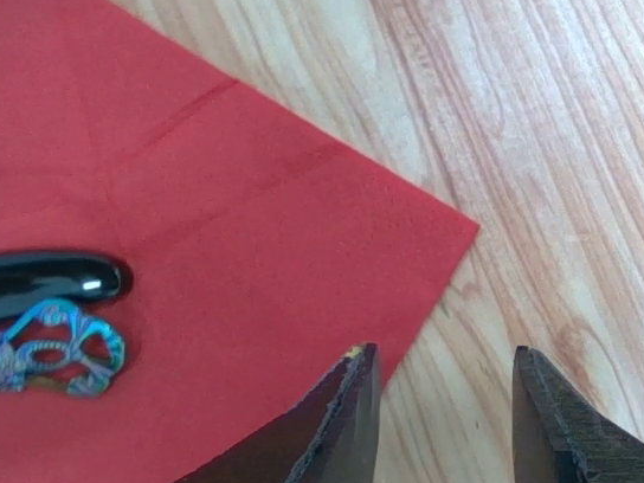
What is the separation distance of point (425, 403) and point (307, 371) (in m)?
0.029

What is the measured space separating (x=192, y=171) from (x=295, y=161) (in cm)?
2.5

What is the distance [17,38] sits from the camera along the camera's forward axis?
0.201 meters

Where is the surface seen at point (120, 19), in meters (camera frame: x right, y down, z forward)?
(-0.046, -0.052, 0.194)

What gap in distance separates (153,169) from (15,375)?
6.1 cm

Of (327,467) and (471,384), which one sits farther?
(471,384)

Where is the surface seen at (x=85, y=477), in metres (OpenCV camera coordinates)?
(-0.057, 0.058, 0.198)

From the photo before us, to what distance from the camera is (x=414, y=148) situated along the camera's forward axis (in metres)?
0.175

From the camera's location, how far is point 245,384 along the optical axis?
18.5cm

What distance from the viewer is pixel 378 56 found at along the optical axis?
177mm

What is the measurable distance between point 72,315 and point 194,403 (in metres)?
0.035

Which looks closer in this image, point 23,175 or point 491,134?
point 491,134

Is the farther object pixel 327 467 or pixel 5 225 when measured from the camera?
pixel 5 225

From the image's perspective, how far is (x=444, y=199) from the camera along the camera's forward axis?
0.568 ft

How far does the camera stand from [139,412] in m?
0.193

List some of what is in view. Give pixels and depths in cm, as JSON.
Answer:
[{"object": "ornate handle", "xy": [19, 359], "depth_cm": 19.7}]

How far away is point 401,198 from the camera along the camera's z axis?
17.4 cm

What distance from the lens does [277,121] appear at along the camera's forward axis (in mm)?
182
